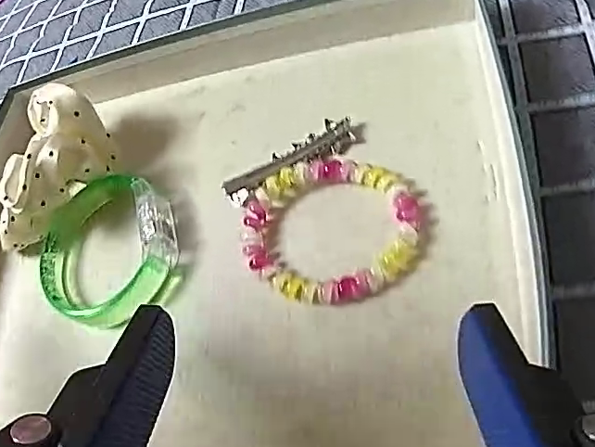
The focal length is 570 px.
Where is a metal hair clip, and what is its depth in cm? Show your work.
Position in the image: (336, 136)
Opposite edges: (232, 199), (352, 124)
Size in pixels = √((352 - 232)² + (199 - 124)²) = 142 px
Actual size ≈ 6.2 cm
Distance from the camera = focal length · actual size / size in pixels = 570 · 6.2 / 142 = 24.9 cm
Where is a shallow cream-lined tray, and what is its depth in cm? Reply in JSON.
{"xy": [280, 383], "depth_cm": 20.4}
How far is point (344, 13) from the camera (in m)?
0.275
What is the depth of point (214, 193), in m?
0.264
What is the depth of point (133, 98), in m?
0.327
